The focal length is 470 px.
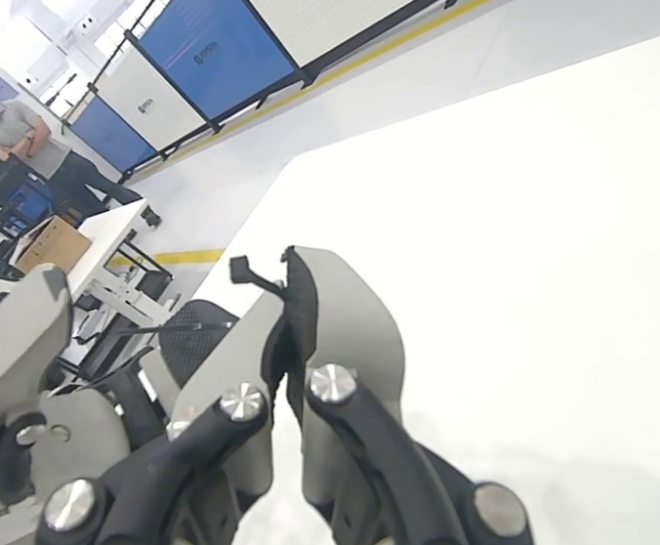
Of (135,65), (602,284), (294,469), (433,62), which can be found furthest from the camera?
(135,65)

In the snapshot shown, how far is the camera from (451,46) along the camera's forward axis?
206.1 centimetres

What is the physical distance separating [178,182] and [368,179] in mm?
3273

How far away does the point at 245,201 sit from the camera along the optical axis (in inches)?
94.36

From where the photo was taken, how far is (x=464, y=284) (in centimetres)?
33.9

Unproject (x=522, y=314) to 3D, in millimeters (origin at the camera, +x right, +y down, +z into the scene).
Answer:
(125, 27, 294)

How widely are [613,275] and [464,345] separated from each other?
3.73 inches

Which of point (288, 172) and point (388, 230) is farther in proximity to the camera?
point (288, 172)

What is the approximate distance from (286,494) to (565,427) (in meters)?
0.19

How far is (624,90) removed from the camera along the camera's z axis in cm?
36.5

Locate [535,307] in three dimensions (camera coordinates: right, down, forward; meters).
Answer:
(0.132, 0.023, 0.292)

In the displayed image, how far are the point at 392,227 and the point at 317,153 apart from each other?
10.83 inches

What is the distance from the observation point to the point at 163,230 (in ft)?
9.78

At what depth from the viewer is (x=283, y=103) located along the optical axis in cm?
301.4

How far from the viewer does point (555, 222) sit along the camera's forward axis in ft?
1.06

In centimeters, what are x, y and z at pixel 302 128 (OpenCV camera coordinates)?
(-14.9, -81.8, 254.3)

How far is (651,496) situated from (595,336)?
0.282 ft

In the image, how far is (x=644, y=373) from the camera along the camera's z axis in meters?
0.23

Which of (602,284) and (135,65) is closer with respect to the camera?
(602,284)

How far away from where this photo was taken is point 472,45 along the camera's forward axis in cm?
195.9

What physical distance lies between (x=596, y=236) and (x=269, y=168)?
7.565ft

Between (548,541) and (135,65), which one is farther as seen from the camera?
(135,65)

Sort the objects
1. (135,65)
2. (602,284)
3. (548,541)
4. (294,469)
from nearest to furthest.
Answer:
(548,541)
(602,284)
(294,469)
(135,65)
